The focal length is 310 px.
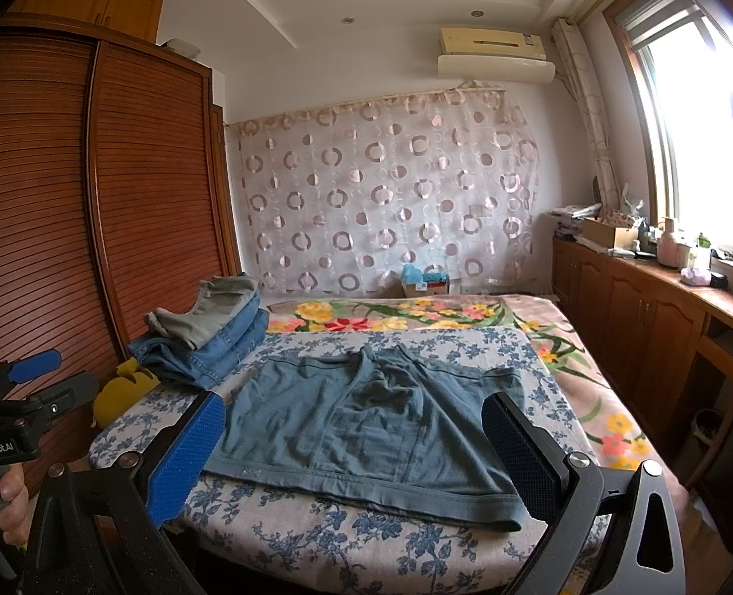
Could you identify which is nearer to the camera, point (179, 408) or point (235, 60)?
point (179, 408)

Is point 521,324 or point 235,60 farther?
point 235,60

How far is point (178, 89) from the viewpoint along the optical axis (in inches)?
38.71

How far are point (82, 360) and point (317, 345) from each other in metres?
0.698

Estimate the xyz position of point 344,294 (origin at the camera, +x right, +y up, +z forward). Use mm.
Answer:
(-166, 24, 2410)

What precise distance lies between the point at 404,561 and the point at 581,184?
257.1 cm

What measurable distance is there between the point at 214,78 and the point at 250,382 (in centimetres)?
274.5

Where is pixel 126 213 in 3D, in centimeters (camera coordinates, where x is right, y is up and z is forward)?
(-77.2, 28.9, 81.3)

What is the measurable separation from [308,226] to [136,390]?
76.78 inches

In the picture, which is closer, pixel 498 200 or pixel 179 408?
pixel 179 408

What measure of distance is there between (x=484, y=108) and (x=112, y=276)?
93.25 inches

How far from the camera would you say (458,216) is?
2.159 meters

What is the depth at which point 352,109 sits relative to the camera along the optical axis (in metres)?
2.074

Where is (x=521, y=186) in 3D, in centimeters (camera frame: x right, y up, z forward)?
(110.6, 80.0, 201.7)

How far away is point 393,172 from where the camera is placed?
2.154 meters

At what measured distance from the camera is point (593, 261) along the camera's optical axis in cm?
156.1

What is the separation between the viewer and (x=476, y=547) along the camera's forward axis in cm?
15.3

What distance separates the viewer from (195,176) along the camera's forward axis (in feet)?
3.907

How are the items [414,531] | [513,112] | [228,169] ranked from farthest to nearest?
[228,169] → [513,112] → [414,531]

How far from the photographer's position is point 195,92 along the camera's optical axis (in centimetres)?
110.5

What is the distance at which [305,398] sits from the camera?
32.6cm

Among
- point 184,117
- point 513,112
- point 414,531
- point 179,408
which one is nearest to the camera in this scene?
point 414,531

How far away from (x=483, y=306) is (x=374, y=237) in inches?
44.36
